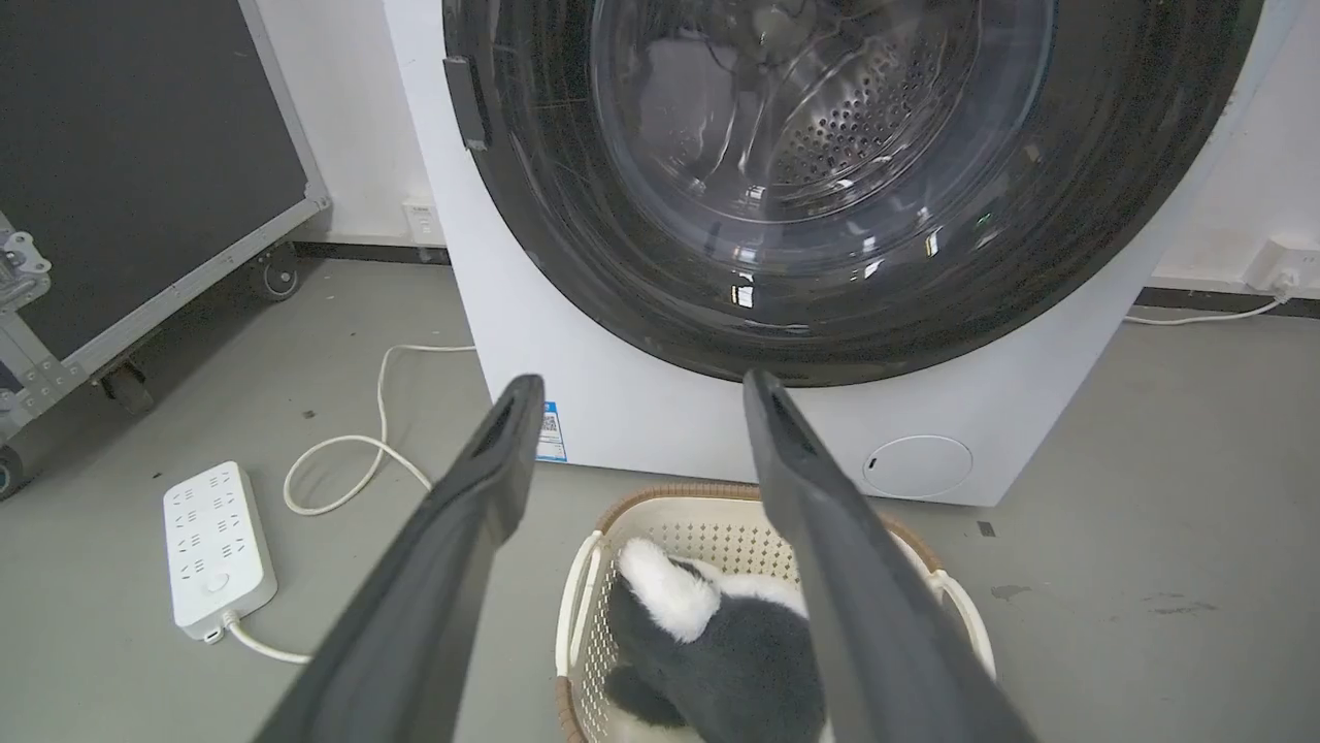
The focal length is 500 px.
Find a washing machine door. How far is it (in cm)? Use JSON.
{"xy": [826, 155], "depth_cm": 40.8}
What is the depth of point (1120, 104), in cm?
29.1
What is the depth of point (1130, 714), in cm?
43.9
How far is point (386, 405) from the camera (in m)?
0.792
